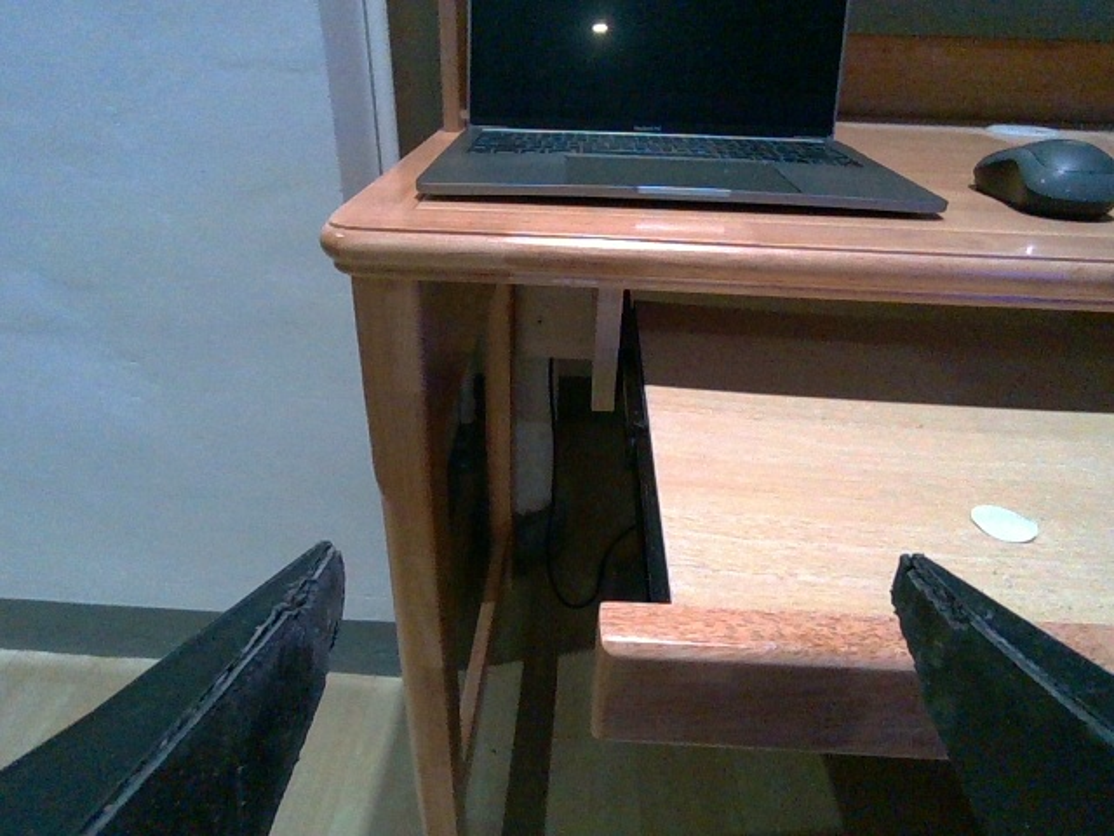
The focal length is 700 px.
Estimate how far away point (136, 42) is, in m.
0.559
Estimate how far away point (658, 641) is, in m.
0.206
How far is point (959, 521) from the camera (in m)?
0.289
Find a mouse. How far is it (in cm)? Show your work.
Pixel: (1050, 175)
Edges: (1040, 214), (1049, 139)
Size in the image = √((1049 - 1040)² + (214 - 139)²) = 76 px
Real size ≈ 4.5 cm
Distance = focal length × real size / size in the image = 700 × 4.5 / 76 = 41.4 cm
